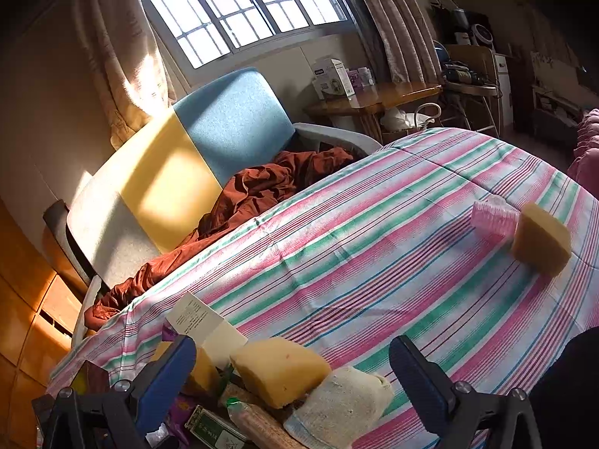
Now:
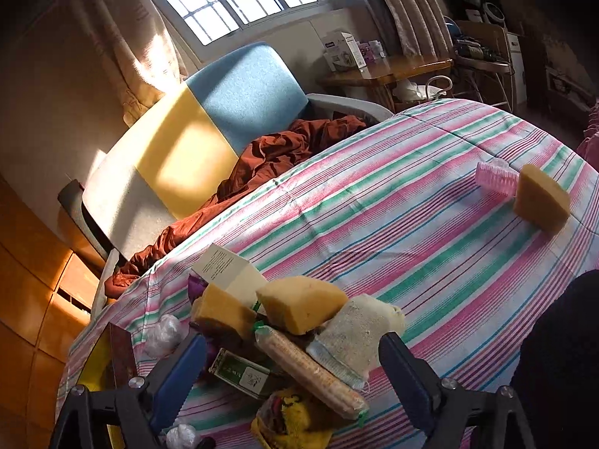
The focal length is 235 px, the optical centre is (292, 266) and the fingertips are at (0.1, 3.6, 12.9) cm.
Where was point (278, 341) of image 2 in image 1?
[253, 418]
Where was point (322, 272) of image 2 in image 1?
[303, 329]
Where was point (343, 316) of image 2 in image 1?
[324, 393]
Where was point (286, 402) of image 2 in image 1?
out of view
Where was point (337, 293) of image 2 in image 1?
[317, 362]
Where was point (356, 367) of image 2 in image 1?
[337, 444]
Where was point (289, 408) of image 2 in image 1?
out of view
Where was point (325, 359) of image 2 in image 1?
[303, 437]
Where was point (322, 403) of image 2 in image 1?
out of view
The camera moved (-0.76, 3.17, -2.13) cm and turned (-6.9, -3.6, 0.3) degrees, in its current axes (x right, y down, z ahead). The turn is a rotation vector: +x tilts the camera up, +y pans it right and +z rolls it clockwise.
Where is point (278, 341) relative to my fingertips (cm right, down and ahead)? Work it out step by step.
Same point in image 1: (253, 418)
Lens distortion: too large to triangulate
Depth by eye ~ 16.8 cm
Right of the camera = (x - centre x) * depth / focal length = (278 - 292) * 16.8 / 235 = -1.0 cm
Down from the camera = (y - centre y) * depth / focal length = (341 - 266) * 16.8 / 235 = 5.4 cm
Offset = (right, down, depth) - fingertips = (-1.0, 5.4, 16.8) - (0.1, 3.6, 12.9) = (-1.1, 1.8, 3.9) cm
Would closing now pinch that exact spot? no
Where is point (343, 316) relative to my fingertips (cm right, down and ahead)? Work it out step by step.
Same point in image 1: (324, 393)
Lens distortion: too large to triangulate
Depth by eye ~ 17.3 cm
Right of the camera ~ 3.9 cm
Down from the camera ~ 3.8 cm
Offset = (right, down, depth) - fingertips = (3.9, 3.8, 17.3) - (0.1, 3.6, 12.9) = (3.8, 0.2, 4.4) cm
Would closing now pinch that exact spot? no
